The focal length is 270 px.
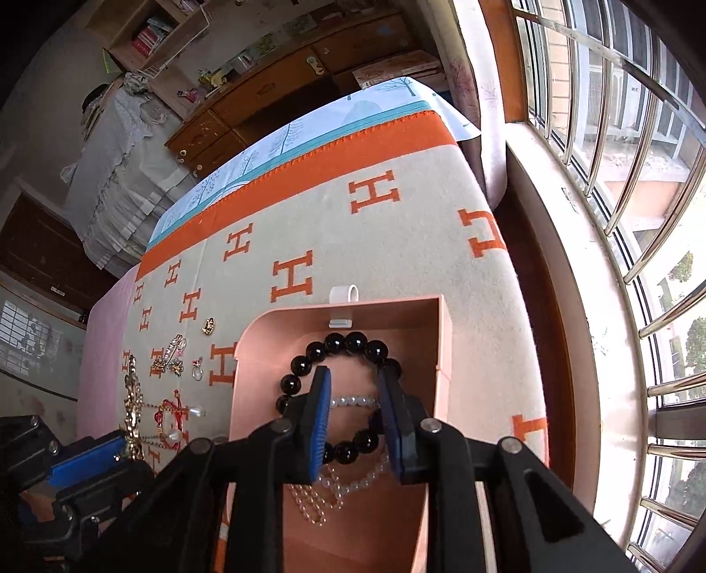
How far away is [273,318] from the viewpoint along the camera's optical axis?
0.171 metres

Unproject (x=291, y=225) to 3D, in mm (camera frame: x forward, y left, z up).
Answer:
(268, 65, 82)

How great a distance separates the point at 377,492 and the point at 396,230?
7.49 inches

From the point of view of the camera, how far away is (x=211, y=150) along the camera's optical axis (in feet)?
3.302

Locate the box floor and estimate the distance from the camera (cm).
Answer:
[388, 529], 12.5 cm

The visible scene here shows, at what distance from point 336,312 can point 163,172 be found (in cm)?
147.7

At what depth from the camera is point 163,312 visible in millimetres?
345

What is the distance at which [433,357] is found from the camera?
152 mm

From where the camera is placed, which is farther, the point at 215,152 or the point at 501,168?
the point at 215,152

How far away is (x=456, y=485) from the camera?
0.052 m

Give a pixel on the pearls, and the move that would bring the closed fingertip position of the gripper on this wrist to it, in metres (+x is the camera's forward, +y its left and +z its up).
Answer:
[336,485], offset (0.020, 0.013, -0.084)

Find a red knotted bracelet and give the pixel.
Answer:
[170,416]

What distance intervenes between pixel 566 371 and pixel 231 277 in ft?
2.604

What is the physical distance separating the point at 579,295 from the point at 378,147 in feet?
1.603

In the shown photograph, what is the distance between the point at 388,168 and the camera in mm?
239

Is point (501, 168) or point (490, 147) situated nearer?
point (490, 147)

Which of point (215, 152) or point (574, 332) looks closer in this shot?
point (574, 332)

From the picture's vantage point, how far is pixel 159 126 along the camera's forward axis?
3.006 feet

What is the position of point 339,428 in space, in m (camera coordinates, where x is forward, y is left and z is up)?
(0.166, 0.009, -0.083)

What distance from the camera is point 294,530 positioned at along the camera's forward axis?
147mm
